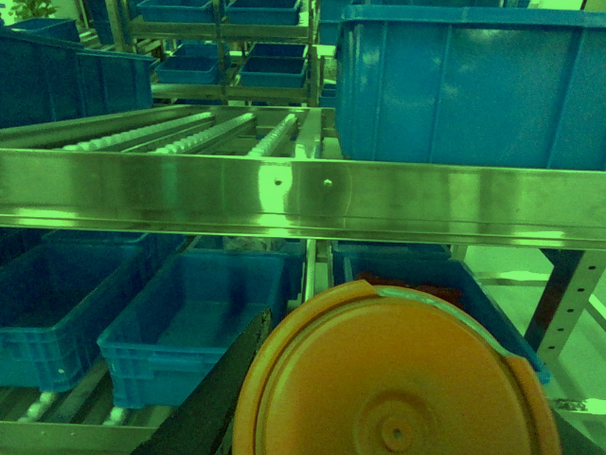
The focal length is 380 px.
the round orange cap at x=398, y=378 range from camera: 6.4 cm
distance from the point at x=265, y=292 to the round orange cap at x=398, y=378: 107.6 cm
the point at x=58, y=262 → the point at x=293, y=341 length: 133.4 cm
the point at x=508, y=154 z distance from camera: 43.5 cm
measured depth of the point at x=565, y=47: 38.6 cm
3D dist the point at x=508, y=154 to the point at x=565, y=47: 11.6 cm
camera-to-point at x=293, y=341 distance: 6.4 cm
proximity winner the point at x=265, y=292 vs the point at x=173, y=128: The point at x=173, y=128
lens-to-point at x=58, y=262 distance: 115.6 cm
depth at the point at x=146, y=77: 116.0 cm
